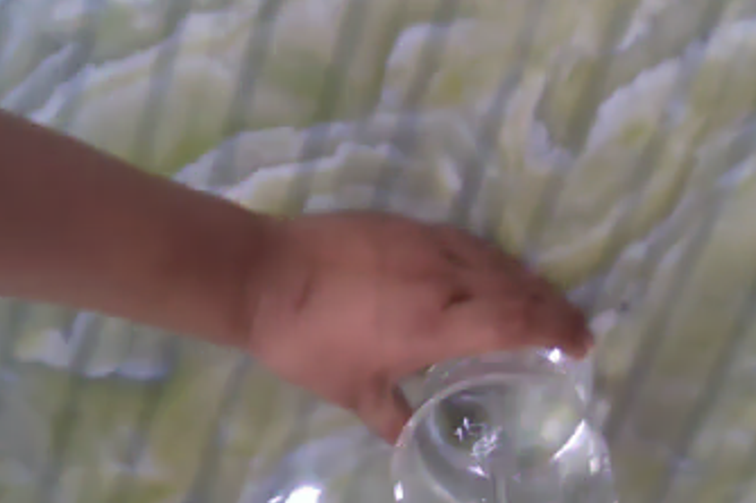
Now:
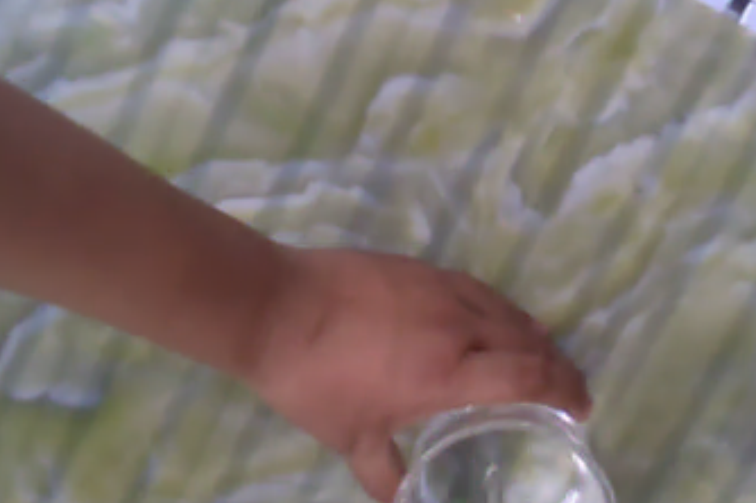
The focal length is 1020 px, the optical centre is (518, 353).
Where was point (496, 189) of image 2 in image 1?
[522, 131]
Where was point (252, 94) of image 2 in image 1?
[272, 60]
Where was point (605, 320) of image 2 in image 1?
[643, 252]
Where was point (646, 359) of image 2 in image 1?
[687, 286]
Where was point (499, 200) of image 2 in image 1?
[525, 142]
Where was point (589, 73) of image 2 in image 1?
[605, 3]
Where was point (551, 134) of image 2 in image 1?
[572, 68]
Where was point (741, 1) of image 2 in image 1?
out of view
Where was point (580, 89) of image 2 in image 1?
[597, 20]
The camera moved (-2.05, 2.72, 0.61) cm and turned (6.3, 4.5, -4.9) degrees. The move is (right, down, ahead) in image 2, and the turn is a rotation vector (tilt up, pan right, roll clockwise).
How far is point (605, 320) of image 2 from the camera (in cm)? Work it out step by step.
In image 1: (643, 252)
Lens distortion: small
Corrected for the turn = (643, 252) rotated by (-6.3, -4.5, 4.9) degrees = (565, 372)
Parallax in y = 372 - 320 = 52 px
Pixels from centre = 372 - 353 = 19 px
Depth = (focal length * move down - pixels from centre * move ahead) / parallax = (1020 * 2.72 - 19 * 0.61) / 52 = (2774.4 - 11.59) / 52 = 2762.81 / 52 = 53.1 cm
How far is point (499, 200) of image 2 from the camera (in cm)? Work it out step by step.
In image 1: (525, 142)
Lens distortion: small
Corrected for the turn = (525, 142) rotated by (-6.3, -4.5, 4.9) degrees = (458, 254)
Parallax in y = 254 - 200 = 54 px
Pixels from centre = 254 - 353 = -99 px
Depth = (focal length * move down - pixels from centre * move ahead) / parallax = (1020 * 2.72 - (-99) * 0.61) / 54 = (2774.4 - (-60.39)) / 54 = 2834.79 / 54 = 52.5 cm
